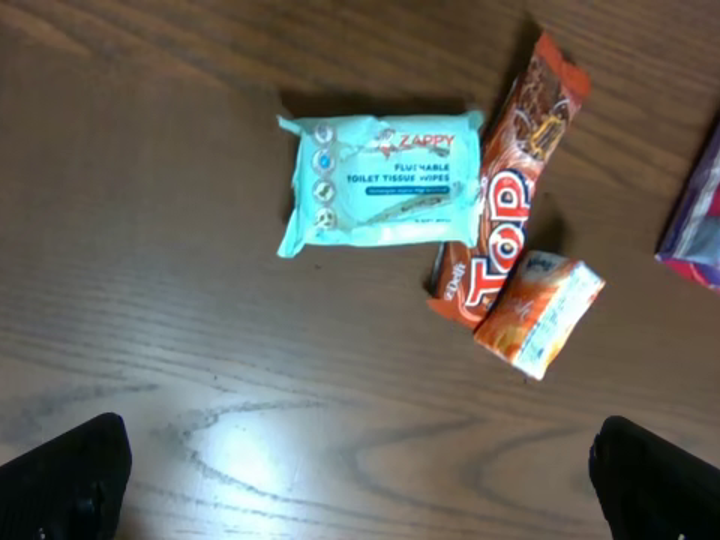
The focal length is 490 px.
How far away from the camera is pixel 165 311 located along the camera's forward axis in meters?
0.290

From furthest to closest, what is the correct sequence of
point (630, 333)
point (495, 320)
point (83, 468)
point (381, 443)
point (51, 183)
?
point (630, 333), point (381, 443), point (495, 320), point (51, 183), point (83, 468)

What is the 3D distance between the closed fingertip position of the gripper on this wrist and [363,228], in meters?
0.192

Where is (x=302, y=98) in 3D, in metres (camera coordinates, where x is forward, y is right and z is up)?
(0.287, -0.034, 0.101)

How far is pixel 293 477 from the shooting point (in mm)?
326

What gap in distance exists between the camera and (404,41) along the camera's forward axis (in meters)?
0.293

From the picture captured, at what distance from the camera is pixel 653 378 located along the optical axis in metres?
0.376

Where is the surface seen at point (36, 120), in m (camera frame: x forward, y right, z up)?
(0.260, -0.174, 0.081)

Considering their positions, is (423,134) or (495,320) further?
(495,320)

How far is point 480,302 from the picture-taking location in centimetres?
30.9

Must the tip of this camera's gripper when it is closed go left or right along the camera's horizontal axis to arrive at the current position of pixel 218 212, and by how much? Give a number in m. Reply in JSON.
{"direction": "left", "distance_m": 0.082}

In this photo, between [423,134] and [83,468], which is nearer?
[83,468]

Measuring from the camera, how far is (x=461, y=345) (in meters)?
0.336

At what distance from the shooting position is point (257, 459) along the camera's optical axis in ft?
1.046

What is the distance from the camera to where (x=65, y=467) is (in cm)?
8.0

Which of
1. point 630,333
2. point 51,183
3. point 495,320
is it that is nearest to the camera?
point 51,183

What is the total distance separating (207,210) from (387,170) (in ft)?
0.354

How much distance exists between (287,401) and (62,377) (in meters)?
0.134

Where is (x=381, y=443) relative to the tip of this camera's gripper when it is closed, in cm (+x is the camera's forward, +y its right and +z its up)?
(24.1, 1.6, -8.6)

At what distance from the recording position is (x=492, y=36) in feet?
0.999

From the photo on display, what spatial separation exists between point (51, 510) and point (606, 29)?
14.90 inches

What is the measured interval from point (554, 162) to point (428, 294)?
0.123 metres

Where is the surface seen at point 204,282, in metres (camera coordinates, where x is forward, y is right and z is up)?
(0.293, -0.093, -0.008)

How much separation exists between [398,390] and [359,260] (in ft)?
0.310

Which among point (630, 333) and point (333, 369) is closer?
point (333, 369)

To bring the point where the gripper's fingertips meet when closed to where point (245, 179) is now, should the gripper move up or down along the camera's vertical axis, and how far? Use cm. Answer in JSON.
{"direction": "up", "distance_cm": 8.8}

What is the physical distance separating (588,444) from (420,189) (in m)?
0.248
